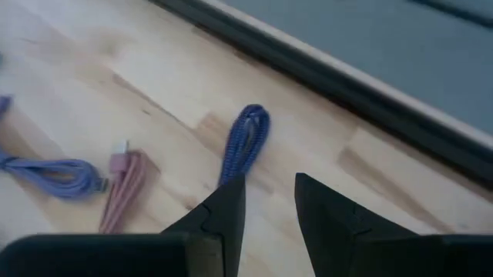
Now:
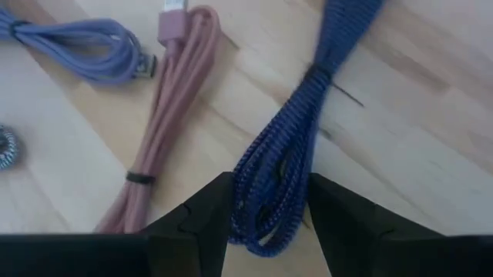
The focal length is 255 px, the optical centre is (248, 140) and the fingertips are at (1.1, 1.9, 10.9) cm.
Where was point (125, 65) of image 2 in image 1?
[87, 186]
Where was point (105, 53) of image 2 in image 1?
[74, 180]
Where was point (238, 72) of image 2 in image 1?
[160, 187]
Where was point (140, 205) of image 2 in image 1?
out of view
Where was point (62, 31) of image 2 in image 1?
[43, 166]
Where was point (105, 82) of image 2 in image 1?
[71, 198]
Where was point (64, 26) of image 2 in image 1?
[46, 163]
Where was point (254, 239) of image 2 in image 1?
out of view
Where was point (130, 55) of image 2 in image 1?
[90, 179]
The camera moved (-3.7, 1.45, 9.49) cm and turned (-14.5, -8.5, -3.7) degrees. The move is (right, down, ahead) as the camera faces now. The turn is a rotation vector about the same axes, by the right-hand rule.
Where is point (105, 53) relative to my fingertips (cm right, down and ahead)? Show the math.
Same point in image 1: (74, 180)
Lens distortion: small
Corrected for the turn = (74, 180) rotated by (14.5, 8.5, 3.7) degrees = (125, 105)
Disparity in y = 105 - 53 = 52 px
Pixels from centre = 105 - 140 = -35 px
Depth = (focal length × move down - pixels from centre × move ahead) / disparity = (255 × 1.45 - (-35) × 9.49) / 52 = (369.75 - (-332.15)) / 52 = 701.9 / 52 = 13.5 cm
Right of the camera = (x - centre x) × depth / focal length = (105 - 248) × 13.5 / 255 = -7.6 cm
Down from the camera = (y - centre y) × depth / focal length = (53 - 140) × 13.5 / 255 = -4.6 cm
From the fingertips = (right, down, depth) - fingertips = (-7.6, -4.6, 13.5) - (1.1, 1.9, 10.9) = (-8.7, -6.5, 2.6) cm
Between the fingers? no
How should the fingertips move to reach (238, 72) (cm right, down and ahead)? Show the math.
Same point in image 1: (160, 187)
Lens distortion: small
Corrected for the turn = (160, 187) rotated by (14.5, 8.5, 3.7) degrees = (201, 117)
Disparity in y = 117 - 72 = 45 px
Pixels from centre = 117 - 140 = -23 px
Depth = (focal length × move down - pixels from centre × move ahead) / disparity = (255 × 1.45 - (-23) × 9.49) / 45 = (369.75 - (-218.27)) / 45 = 588.02 / 45 = 13.1 cm
Right of the camera = (x - centre x) × depth / focal length = (238 - 248) × 13.1 / 255 = -0.5 cm
Down from the camera = (y - centre y) × depth / focal length = (72 - 140) × 13.1 / 255 = -3.5 cm
From the fingertips = (right, down, depth) - fingertips = (-0.5, -3.5, 13.1) - (1.1, 1.9, 10.9) = (-1.6, -5.4, 2.2) cm
Between the fingers? no
